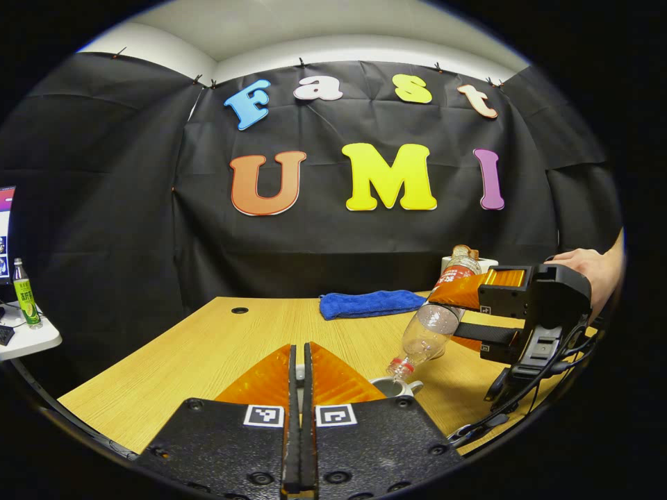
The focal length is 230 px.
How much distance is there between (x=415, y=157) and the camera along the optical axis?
0.738 metres

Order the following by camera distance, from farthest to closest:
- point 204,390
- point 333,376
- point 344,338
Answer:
point 344,338, point 204,390, point 333,376

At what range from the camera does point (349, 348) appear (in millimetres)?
412

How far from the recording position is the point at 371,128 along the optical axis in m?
0.740

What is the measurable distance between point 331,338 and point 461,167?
0.834 metres

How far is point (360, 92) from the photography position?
0.735 metres

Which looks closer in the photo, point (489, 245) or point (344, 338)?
point (344, 338)

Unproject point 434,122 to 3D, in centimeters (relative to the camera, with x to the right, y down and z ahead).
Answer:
(45.6, -61.1, 72.8)

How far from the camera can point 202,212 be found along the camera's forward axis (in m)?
0.734

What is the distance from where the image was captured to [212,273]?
77.0cm

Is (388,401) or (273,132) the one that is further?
(273,132)

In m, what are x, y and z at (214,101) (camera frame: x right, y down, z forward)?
(-0.538, -0.845, 0.728)

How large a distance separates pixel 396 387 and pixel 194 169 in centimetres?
100.2

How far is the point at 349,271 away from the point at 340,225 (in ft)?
0.591

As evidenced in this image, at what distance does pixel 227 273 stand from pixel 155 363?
1.739ft

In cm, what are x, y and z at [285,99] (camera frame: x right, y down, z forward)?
(-17.4, -75.0, 74.2)

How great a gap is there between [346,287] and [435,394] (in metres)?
0.550

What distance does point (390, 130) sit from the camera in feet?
2.430

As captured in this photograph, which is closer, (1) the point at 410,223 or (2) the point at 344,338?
(2) the point at 344,338

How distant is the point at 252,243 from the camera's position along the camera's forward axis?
737mm

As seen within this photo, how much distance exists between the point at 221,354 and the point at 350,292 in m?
0.508

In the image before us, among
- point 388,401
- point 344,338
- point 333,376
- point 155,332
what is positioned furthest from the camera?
point 155,332

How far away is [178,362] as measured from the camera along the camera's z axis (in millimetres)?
287
